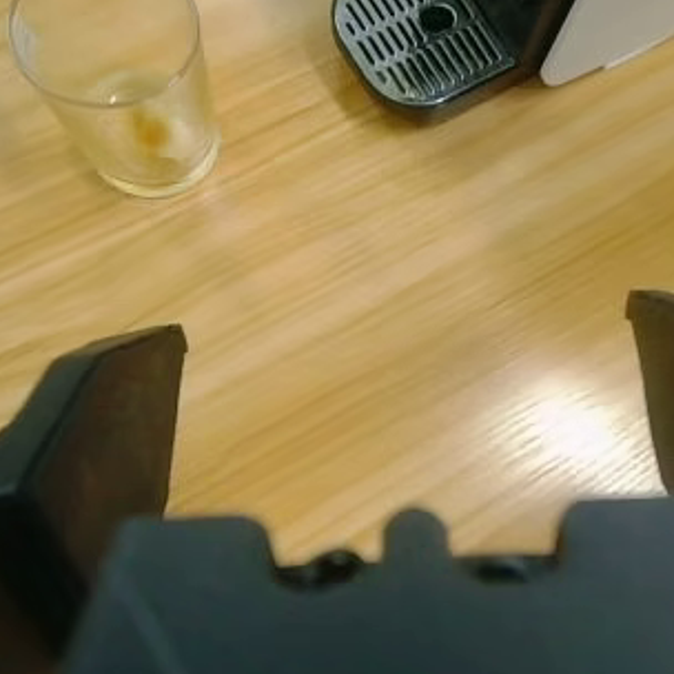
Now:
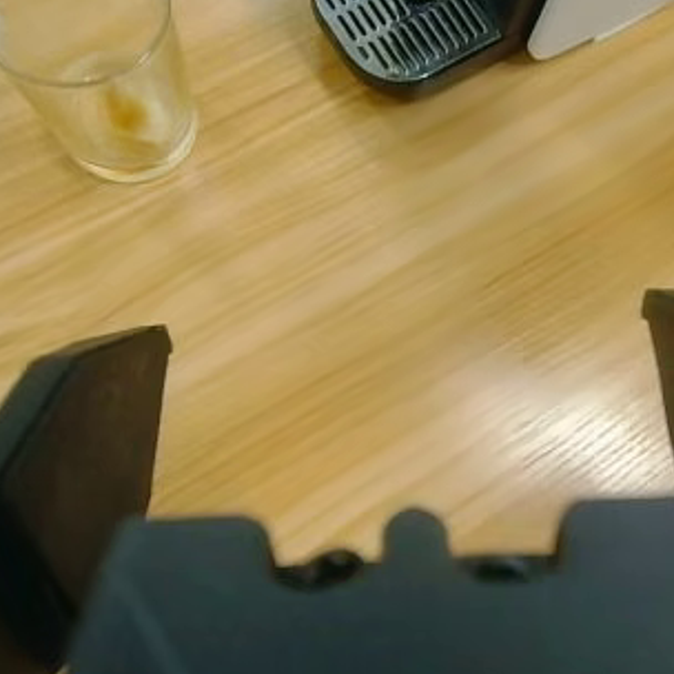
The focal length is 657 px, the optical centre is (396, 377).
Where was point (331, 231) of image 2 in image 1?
[346, 248]
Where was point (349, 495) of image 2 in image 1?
[358, 506]
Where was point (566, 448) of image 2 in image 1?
[572, 464]
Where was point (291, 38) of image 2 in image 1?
[310, 61]
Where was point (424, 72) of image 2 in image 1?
[440, 96]
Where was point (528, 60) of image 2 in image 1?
[540, 86]
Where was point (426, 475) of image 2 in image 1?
[436, 486]
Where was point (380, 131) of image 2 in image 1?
[395, 153]
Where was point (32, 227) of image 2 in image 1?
[56, 238]
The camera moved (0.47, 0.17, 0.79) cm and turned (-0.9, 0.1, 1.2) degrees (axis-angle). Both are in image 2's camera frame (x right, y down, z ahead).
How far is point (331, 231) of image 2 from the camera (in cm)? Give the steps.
Same point in image 1: (346, 248)
Lens distortion: small
With the camera's turn undone = (346, 248) rotated by (0.9, -0.1, -1.2) degrees = (342, 238)
Parallax in x = 342 - 331 = 11 px
Pixels from centre = 342 - 396 = -54 px
Depth = (focal length * move right - pixels from centre * move ahead) / parallax = (657 * 0.47 - (-54) * 0.79) / 11 = (308.79 - (-42.66)) / 11 = 351.45 / 11 = 31.9 cm
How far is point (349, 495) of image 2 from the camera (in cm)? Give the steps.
Same point in image 1: (358, 506)
Lens distortion: small
With the camera's turn undone = (358, 506) rotated by (0.9, -0.1, -1.2) degrees = (360, 496)
Parallax in x = 360 - 349 = 11 px
Pixels from centre = 360 - 396 = -36 px
Depth = (focal length * move right - pixels from centre * move ahead) / parallax = (657 * 0.47 - (-36) * 0.79) / 11 = (308.79 - (-28.44)) / 11 = 337.23 / 11 = 30.7 cm
